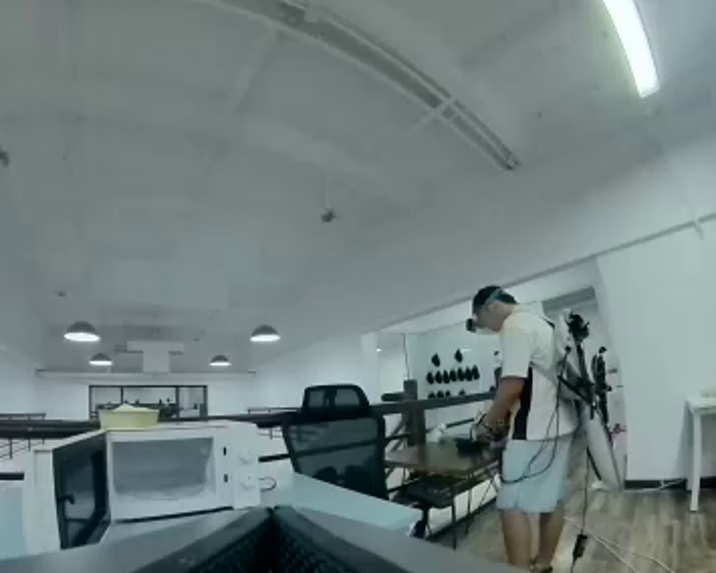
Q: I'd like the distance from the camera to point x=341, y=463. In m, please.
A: 1.31 meters.
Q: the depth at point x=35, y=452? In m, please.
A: 0.24 meters.
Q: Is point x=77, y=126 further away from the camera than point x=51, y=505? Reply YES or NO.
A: YES.
